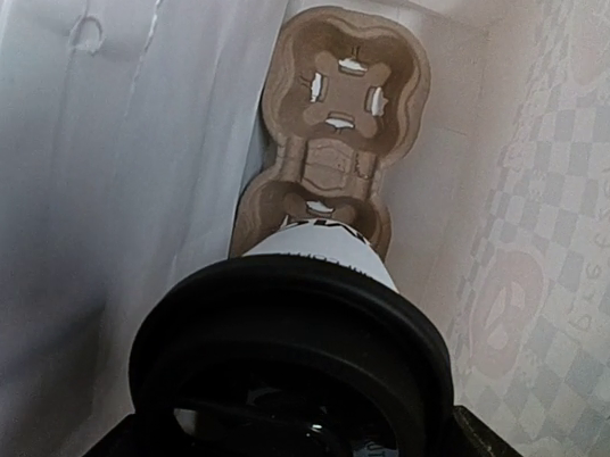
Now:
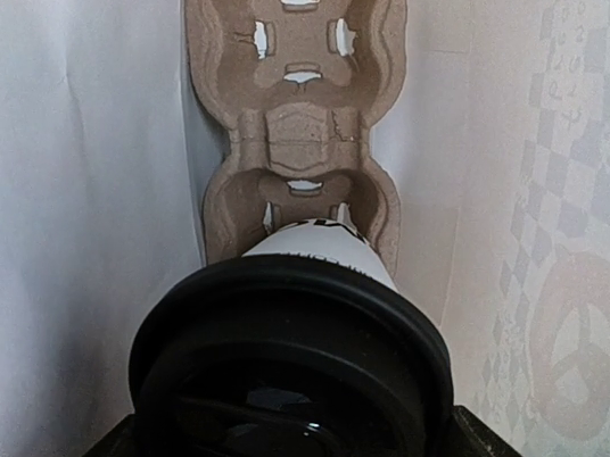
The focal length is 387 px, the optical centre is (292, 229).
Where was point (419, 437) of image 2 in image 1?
on the gripper
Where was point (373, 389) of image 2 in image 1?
on the gripper
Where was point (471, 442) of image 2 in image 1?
on the gripper
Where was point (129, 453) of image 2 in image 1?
on the gripper
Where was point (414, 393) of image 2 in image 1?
on the gripper
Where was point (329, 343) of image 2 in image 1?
on the gripper
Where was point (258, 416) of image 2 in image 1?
on the gripper
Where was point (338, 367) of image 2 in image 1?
on the gripper
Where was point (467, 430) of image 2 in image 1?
on the gripper
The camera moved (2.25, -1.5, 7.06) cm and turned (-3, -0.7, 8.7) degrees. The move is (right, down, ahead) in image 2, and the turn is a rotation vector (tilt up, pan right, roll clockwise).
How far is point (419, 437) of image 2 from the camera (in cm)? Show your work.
In image 1: it moves with the camera, so can't triangulate
Depth ≈ 7.2 cm
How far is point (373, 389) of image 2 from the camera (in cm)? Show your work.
In image 1: it moves with the camera, so can't triangulate
Depth ≈ 6.9 cm
